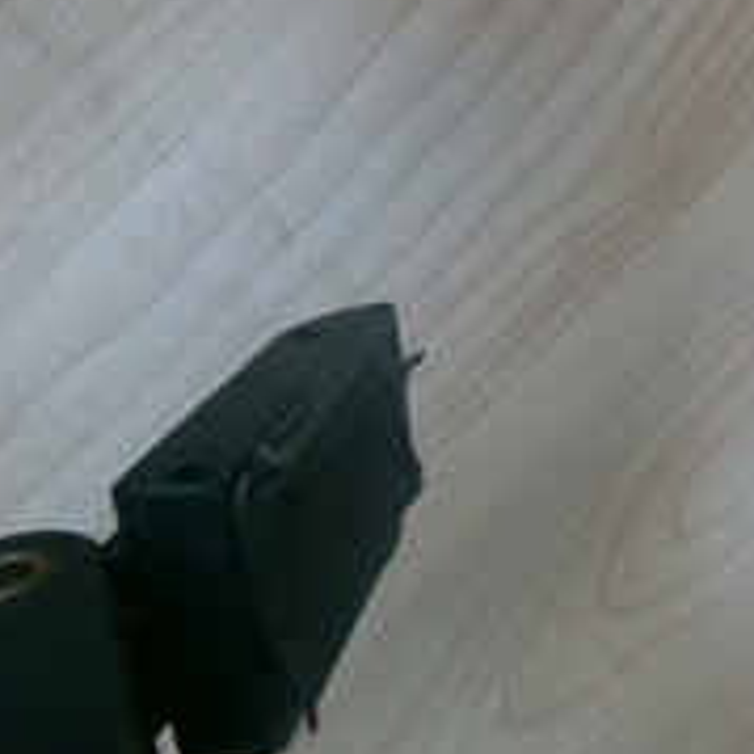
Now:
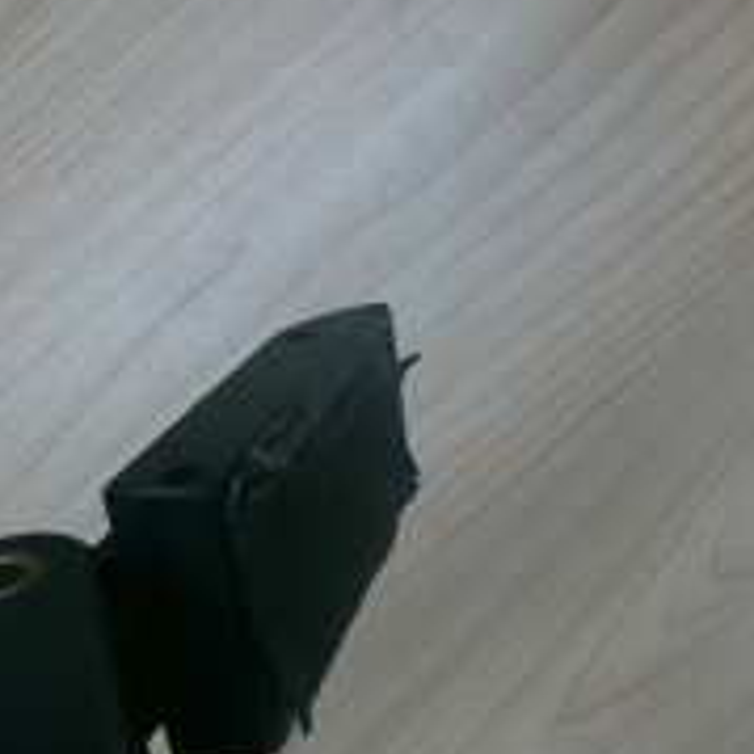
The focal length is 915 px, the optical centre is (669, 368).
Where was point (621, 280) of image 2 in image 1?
hidden
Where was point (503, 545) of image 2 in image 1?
hidden
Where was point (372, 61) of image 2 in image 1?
[75, 166]
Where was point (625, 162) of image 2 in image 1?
[377, 264]
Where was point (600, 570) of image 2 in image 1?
[377, 731]
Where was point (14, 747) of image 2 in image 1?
on the gripper
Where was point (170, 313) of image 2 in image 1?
out of view
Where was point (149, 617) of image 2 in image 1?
on the gripper
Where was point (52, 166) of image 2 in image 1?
out of view
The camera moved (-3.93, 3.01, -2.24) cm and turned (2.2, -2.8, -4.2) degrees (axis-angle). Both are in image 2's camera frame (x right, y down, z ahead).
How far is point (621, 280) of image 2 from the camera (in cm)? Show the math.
Same point in image 1: hidden, so can't triangulate
Depth by eye ~ 21.1 cm
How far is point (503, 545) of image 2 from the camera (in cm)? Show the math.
Same point in image 1: hidden, so can't triangulate
Depth by eye ~ 20.3 cm
